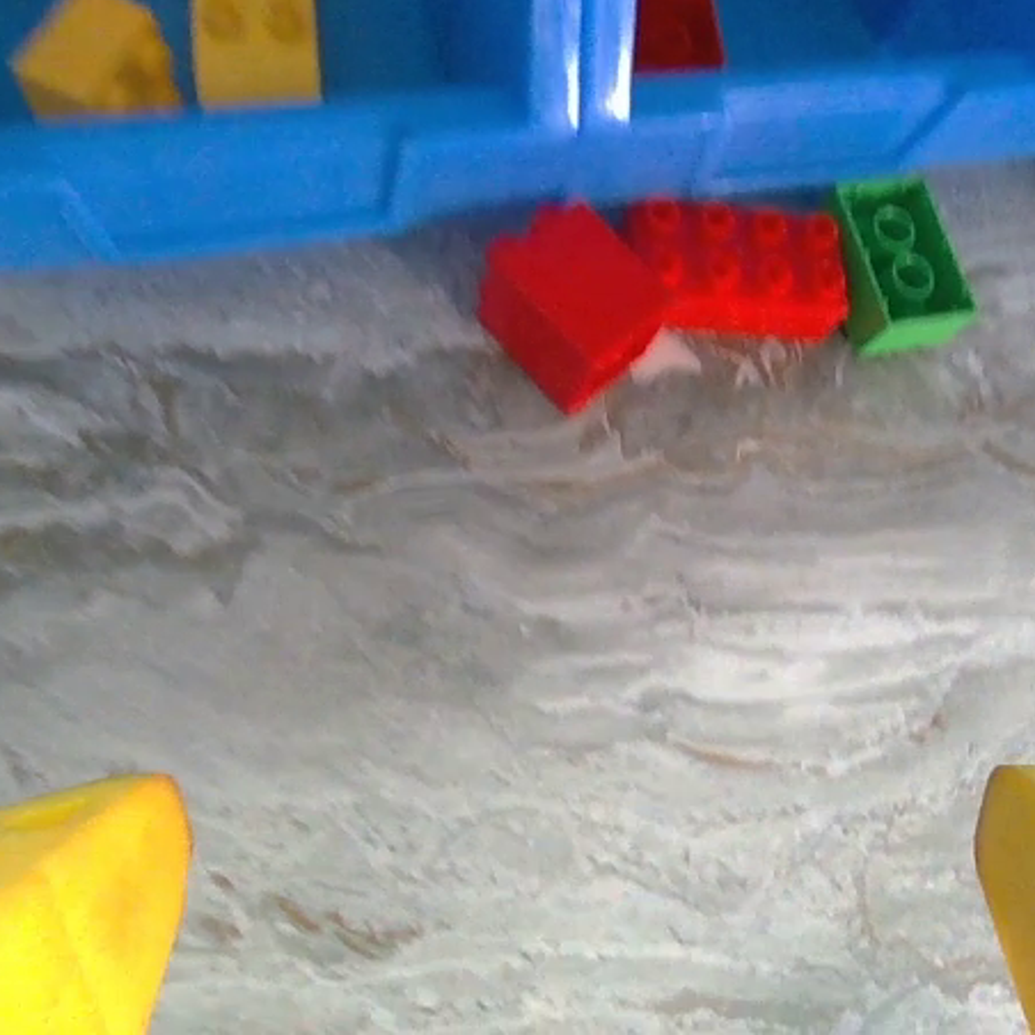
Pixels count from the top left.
Q: Going left to right through the image, is the tilted red brick at (566, 303) the first of the long red brick at (738, 264) and the tilted red brick at (566, 303) you would count?
A: yes
Q: If the long red brick at (738, 264) got shoved toward the green brick at (903, 269), would it move to the right from the camera's view?
A: yes
Q: Trimming one side off the image so that the green brick at (903, 269) is cut out, which side goes, the left or right?
A: right
